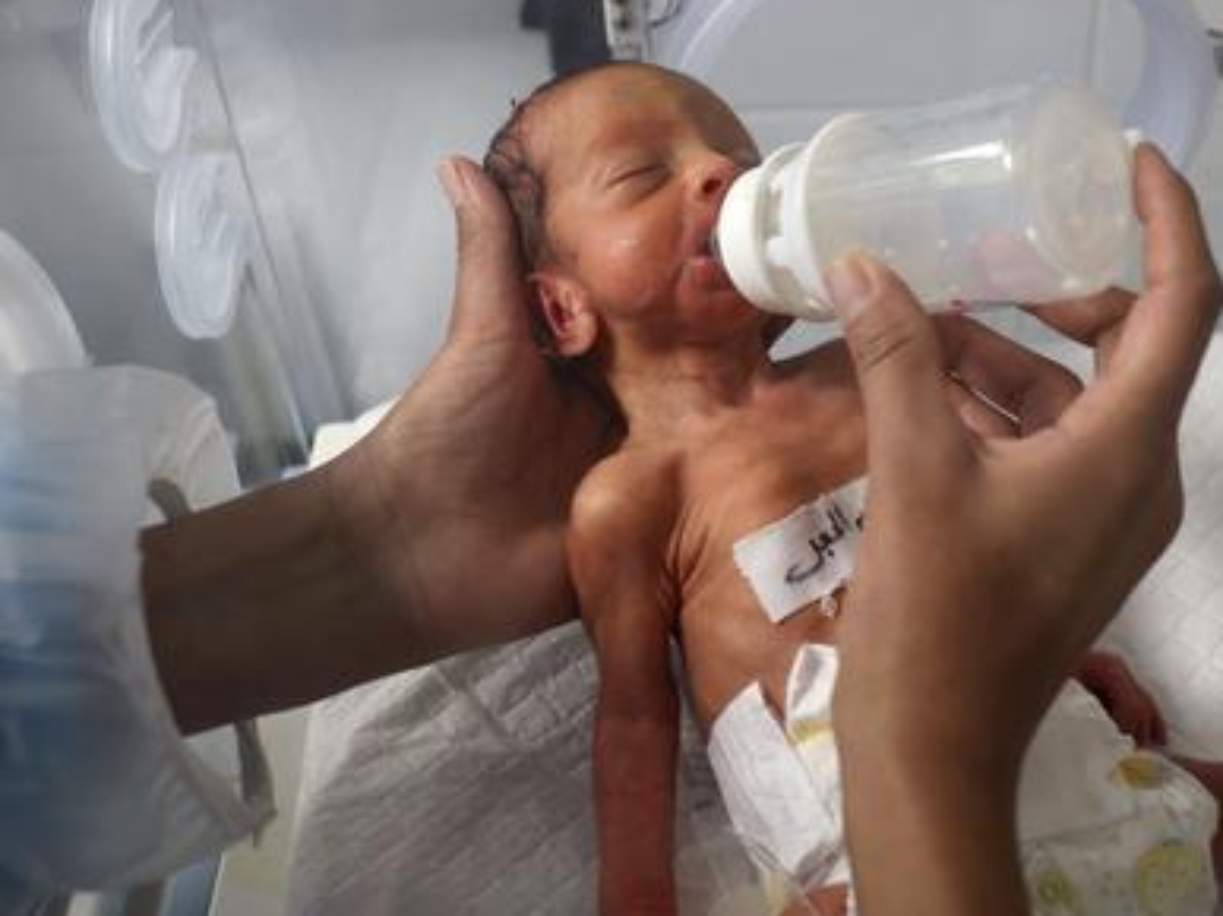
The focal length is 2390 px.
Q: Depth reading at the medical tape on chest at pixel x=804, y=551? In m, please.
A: 0.719
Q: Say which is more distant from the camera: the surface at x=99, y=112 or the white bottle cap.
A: surface at x=99, y=112
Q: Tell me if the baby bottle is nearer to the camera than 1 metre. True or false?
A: true
